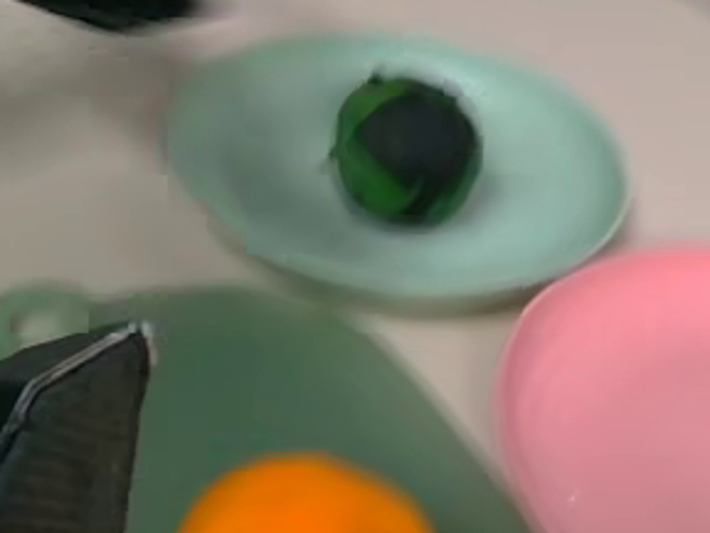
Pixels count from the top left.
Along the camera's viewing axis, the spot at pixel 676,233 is 0.410 metres out.
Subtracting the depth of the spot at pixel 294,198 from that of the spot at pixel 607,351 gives -0.054 metres.
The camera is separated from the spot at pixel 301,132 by 0.439 metres.
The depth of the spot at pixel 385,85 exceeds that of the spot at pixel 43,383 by 0.310 metres.
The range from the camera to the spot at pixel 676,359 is 0.347 metres.
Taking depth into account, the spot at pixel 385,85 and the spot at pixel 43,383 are 0.322 metres apart.
